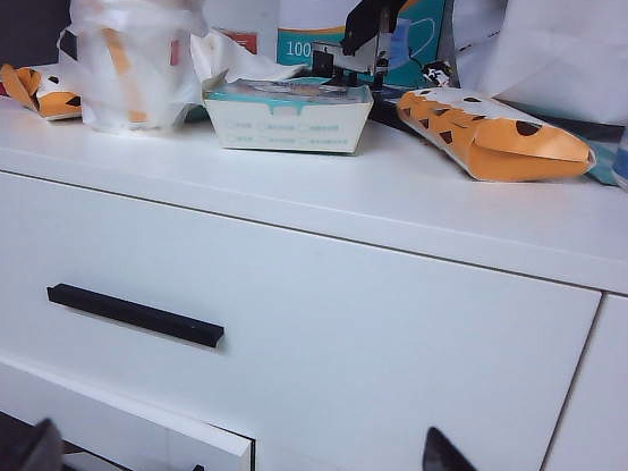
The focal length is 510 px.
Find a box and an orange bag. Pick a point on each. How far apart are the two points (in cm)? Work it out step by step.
Box: at (289, 111), depth ~ 37.4 cm
Orange bag: at (485, 135), depth ~ 32.9 cm
Offset across the image ~ 12.7 cm
Depth offset = 37.4 - 32.9 = 4.5 cm
Straight-line distance = sqrt(offset across the image**2 + depth offset**2) = sqrt(12.7**2 + 4.5**2) = 13.5 cm
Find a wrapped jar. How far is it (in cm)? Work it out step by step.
Position in the image: (129, 44)
Edge pixels: (77, 48), (189, 48)
Apparent size = 189 - 77 = 112 px
Actual size ~ 8.6 cm
Distance from the camera = focal length * actual size / apparent size = 510 * 8.6 / 112 = 39.2 cm
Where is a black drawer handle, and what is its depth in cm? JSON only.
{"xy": [136, 316], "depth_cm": 38.4}
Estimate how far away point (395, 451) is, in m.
0.361
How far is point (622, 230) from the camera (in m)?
0.293
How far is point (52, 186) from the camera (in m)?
0.379
